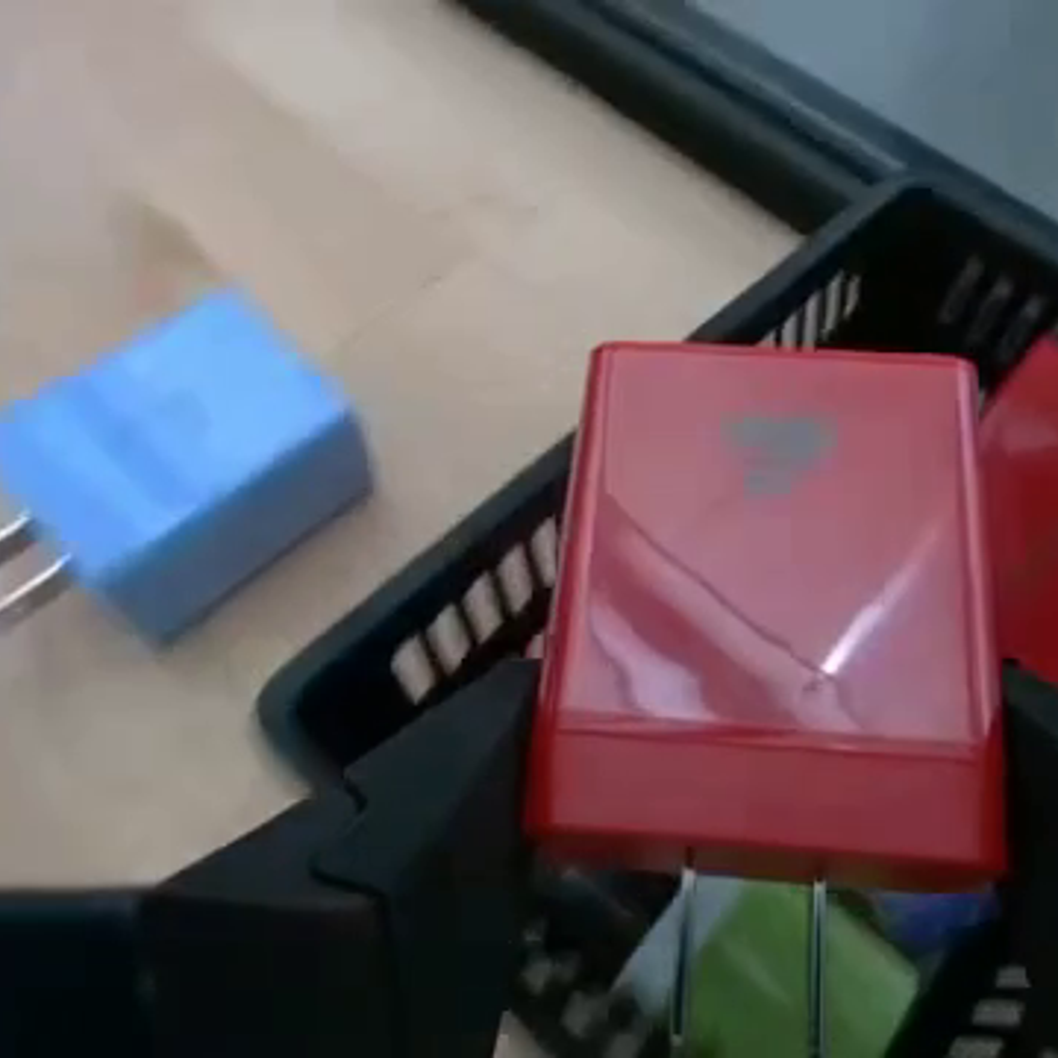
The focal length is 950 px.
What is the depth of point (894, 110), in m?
1.63
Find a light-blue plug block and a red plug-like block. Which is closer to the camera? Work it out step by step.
Light-blue plug block: pixel (174, 456), depth ≈ 17.0 cm
Red plug-like block: pixel (771, 721), depth ≈ 8.8 cm
Compare the depths: 8.8 < 17.0
Answer: red plug-like block
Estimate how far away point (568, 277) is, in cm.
23.5
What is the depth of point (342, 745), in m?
0.13
